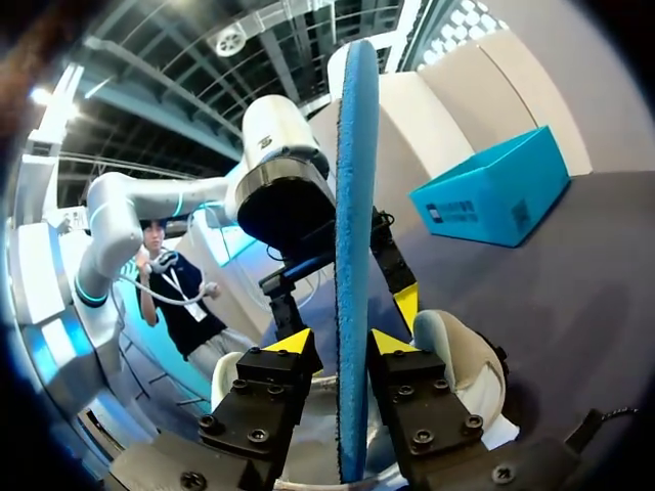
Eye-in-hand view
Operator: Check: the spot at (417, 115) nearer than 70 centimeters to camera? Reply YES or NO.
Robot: NO.
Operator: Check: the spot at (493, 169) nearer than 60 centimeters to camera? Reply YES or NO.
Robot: YES.
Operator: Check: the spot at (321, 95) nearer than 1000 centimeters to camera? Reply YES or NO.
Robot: YES.
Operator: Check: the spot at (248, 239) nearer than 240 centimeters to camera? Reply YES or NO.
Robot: YES.
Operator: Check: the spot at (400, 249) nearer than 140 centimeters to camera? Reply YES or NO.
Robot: YES.
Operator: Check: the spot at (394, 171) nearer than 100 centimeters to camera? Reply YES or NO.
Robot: NO.
